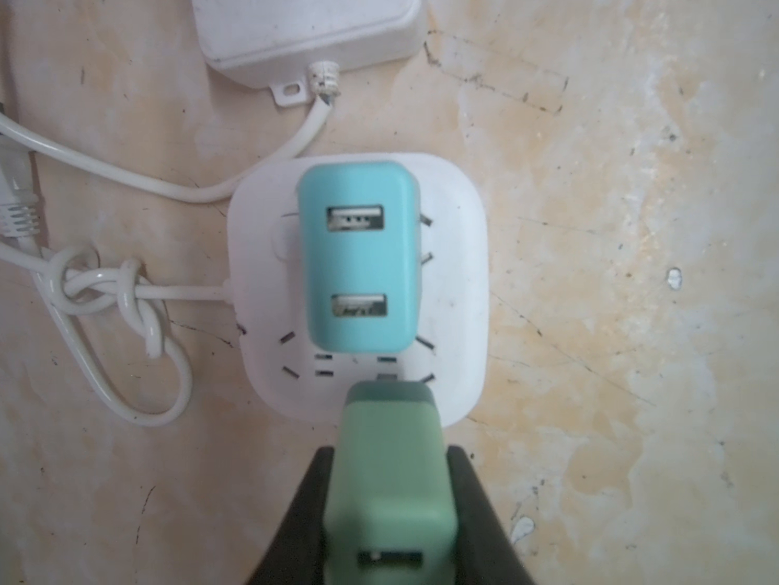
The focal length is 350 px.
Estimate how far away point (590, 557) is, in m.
0.164
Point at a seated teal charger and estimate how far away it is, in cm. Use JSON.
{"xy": [359, 262], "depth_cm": 7.7}
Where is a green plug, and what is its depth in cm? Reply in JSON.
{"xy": [388, 420], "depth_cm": 8.6}
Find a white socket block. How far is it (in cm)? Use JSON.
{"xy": [455, 262], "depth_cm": 12.0}
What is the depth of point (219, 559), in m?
0.210
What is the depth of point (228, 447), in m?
0.192
